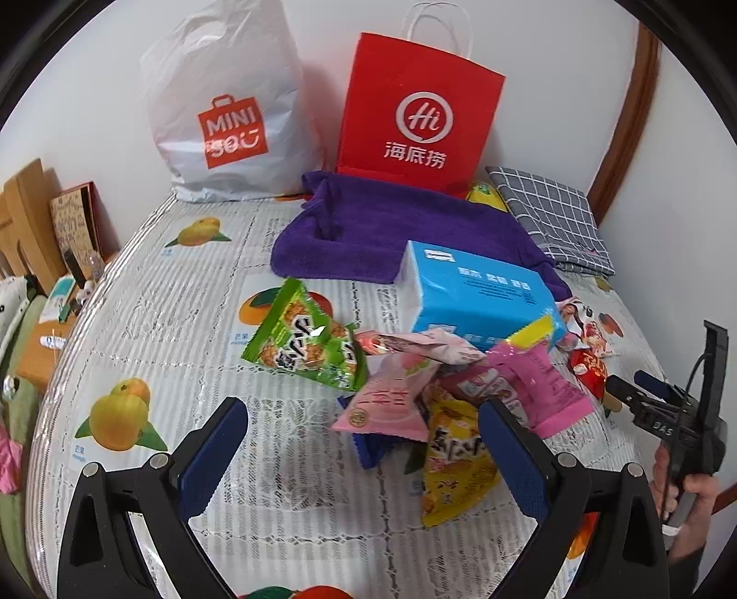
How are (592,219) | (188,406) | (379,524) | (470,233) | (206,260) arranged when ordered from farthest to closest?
(592,219) → (470,233) → (206,260) → (188,406) → (379,524)

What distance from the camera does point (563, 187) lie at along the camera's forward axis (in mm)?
492

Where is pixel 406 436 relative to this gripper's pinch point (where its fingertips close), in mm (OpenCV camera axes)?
(24, 28, 14)

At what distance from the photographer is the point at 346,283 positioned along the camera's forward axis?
280 mm

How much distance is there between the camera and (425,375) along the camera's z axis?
171mm

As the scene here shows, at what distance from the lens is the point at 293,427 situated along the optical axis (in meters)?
0.175

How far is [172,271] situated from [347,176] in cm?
28.4

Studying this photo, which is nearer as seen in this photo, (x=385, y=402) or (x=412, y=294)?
(x=385, y=402)

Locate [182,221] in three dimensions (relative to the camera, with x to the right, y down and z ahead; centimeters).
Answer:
(-24.4, -13.4, 31.1)

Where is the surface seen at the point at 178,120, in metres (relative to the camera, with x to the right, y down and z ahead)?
(-0.251, -0.273, 0.250)

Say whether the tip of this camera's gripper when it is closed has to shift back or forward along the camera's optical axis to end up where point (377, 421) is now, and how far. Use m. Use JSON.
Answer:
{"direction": "forward", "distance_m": 0.020}

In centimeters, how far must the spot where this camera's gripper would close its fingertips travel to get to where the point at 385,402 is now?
2.8

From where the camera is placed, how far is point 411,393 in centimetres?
15.5

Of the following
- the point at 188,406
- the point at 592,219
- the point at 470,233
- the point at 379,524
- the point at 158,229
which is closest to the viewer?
the point at 379,524

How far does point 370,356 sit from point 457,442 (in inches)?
3.70

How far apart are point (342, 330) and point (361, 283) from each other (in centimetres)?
10.5

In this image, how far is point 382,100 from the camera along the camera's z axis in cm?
30.9

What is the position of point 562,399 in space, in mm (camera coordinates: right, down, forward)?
(141, 55, 158)

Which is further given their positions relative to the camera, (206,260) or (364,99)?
(364,99)

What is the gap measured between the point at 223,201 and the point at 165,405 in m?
0.321

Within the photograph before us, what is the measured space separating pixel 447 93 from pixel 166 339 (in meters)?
0.457

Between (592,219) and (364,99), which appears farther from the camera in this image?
(592,219)

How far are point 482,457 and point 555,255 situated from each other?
0.403 meters

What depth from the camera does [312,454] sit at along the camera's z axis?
6.49 inches

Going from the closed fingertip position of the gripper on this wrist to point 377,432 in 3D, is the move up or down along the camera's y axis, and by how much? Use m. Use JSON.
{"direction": "down", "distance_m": 0.027}

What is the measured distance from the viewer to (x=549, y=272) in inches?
13.12

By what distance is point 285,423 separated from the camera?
0.177 m
